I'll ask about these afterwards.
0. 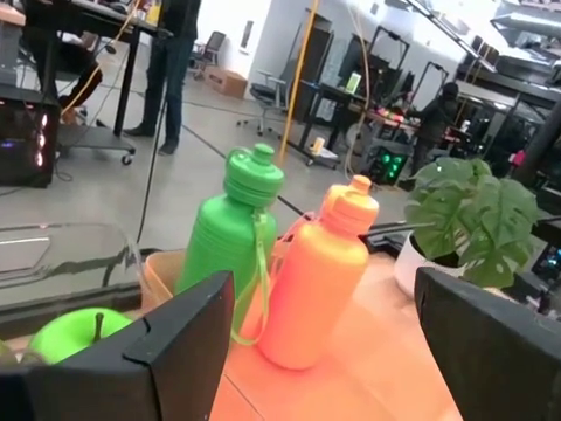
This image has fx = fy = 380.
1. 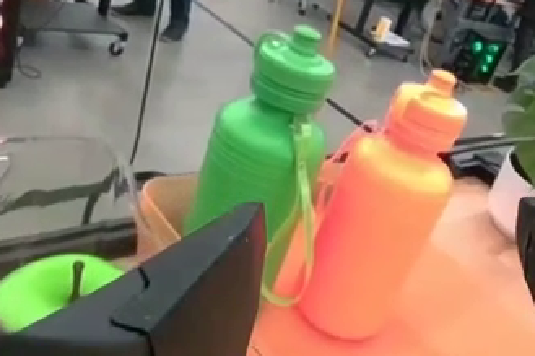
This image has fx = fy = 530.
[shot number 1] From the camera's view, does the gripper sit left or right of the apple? Right.
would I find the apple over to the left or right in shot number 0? Left.
